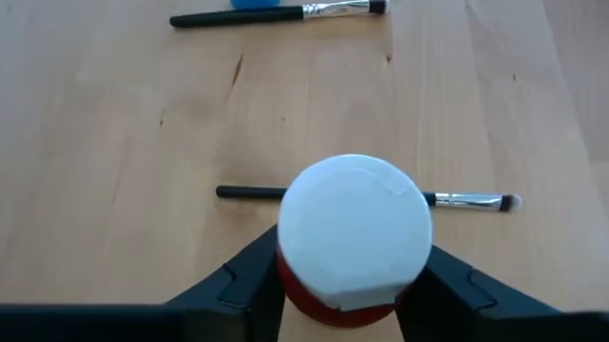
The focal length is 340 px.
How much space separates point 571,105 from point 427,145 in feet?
0.274

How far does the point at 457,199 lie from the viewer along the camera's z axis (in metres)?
0.162

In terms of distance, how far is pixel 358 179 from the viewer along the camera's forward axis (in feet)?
0.198

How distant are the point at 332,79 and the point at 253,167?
69mm

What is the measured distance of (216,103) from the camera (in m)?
0.191

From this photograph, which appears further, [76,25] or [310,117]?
[76,25]

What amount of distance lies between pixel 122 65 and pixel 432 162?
7.35 inches

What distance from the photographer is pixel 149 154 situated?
0.180 m

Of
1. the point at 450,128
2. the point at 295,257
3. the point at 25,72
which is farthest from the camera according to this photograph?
the point at 25,72

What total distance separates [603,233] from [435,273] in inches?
5.36

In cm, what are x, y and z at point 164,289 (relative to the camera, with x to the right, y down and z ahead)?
(-6.3, 5.3, 15.1)

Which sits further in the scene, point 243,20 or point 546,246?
point 243,20

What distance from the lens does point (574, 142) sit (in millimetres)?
173

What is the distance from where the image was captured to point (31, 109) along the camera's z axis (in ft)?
0.638

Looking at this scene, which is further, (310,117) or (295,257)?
(310,117)

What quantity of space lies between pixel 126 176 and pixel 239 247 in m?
0.072

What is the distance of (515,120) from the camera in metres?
0.180

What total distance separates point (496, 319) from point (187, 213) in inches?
5.60

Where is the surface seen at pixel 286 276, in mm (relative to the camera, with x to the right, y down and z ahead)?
(-4, 22, 71)

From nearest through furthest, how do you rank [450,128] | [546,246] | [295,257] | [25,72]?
[295,257]
[546,246]
[450,128]
[25,72]

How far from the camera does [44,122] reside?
0.190 meters

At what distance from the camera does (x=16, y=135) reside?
188mm

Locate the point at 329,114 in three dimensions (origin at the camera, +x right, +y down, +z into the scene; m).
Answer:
(0.013, -0.031, 0.185)
